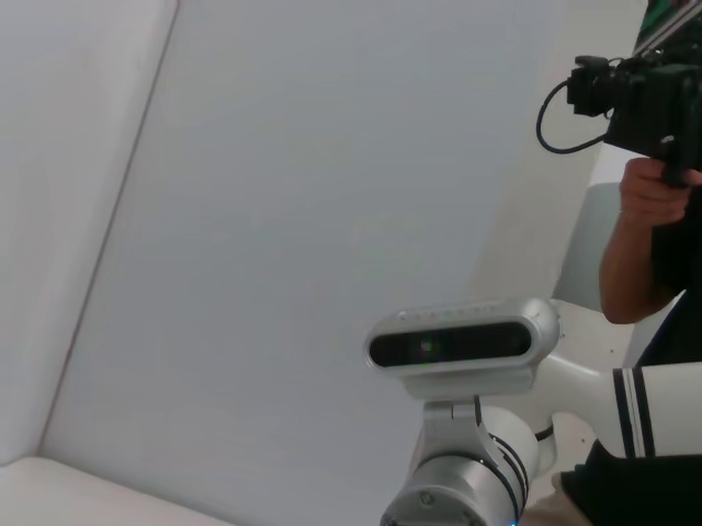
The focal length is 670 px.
[INFO] more distant of the spot at (369, 96) / the spot at (65, 63): The spot at (369, 96)
[INFO] the spot at (279, 113) distance from lens: 0.671 m
[INFO] camera-to-spot at (268, 30) distance: 0.668 m
[INFO] depth at the spot at (316, 42): 0.666 m
[INFO] measured distance the spot at (108, 228) to the spot at (316, 42): 0.281 m
[INFO] point-to-point distance the spot at (268, 30)–the spot at (369, 96): 0.120 m
